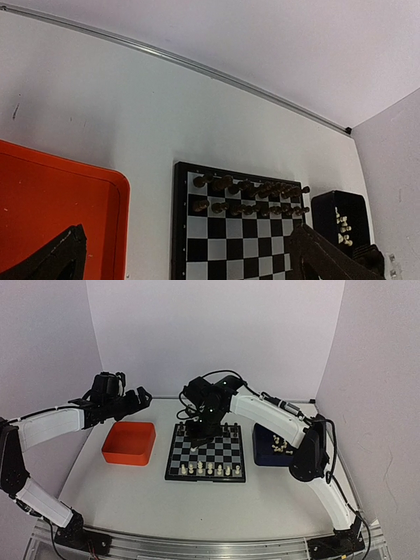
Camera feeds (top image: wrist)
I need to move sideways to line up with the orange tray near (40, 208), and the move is 17.5 cm left.
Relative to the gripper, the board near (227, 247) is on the right.
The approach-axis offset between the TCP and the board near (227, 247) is 13.7 cm.
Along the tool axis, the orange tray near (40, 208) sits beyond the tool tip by 10.3 cm.
